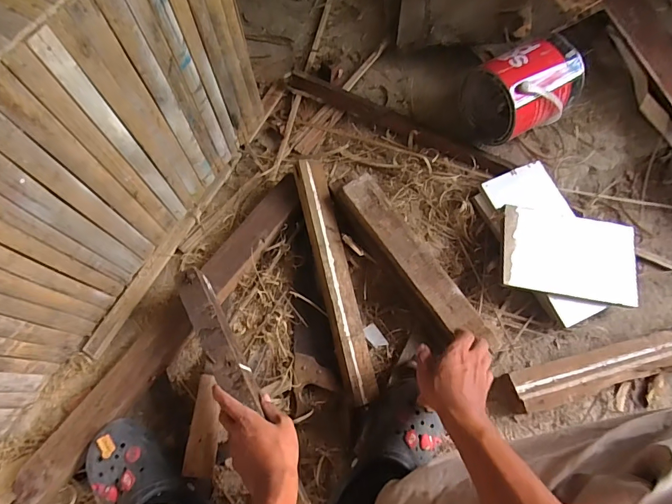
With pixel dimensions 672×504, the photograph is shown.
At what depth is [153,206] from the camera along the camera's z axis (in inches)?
26.24

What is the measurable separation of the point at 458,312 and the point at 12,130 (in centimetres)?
64.6

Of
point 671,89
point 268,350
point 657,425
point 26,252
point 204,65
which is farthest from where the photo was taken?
point 671,89

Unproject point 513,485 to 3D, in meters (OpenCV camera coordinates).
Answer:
(0.165, 0.218, 0.384)

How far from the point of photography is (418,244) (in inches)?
27.18

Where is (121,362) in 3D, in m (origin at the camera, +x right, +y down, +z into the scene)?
(-0.353, 0.182, 0.637)

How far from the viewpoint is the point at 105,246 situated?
2.016 feet

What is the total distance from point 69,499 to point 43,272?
0.36 meters

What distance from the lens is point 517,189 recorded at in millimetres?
759

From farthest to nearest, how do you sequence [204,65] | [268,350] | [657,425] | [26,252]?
[268,350], [204,65], [26,252], [657,425]

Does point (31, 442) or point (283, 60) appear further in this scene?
point (283, 60)

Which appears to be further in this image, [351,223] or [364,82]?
[364,82]

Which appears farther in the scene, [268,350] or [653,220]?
[653,220]

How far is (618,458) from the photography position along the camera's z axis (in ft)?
1.34

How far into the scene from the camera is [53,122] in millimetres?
444

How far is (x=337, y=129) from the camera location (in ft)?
2.84

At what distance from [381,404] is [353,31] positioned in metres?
0.86

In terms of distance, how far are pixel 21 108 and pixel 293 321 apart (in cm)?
48.7

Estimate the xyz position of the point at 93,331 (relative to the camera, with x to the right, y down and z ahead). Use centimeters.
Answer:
(-42.8, 14.0, 68.2)

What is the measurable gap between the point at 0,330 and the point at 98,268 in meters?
0.15

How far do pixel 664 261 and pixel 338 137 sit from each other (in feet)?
2.17

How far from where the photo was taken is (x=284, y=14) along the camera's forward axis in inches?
40.24

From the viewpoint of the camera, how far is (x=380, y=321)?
28.60 inches
